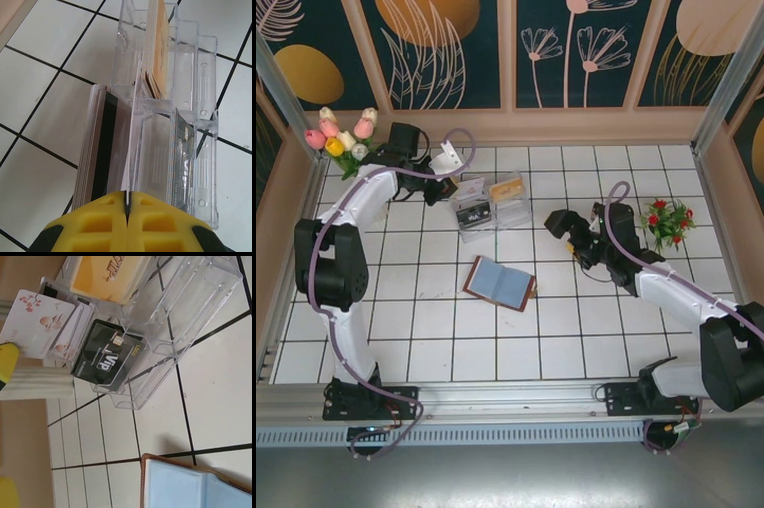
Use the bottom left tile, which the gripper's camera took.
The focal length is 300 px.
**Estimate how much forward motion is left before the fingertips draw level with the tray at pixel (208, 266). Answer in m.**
0.20 meters

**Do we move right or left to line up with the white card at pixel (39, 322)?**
left

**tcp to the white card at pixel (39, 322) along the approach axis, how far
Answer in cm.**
23 centimeters

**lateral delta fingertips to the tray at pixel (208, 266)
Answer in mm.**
43 millimeters to the right

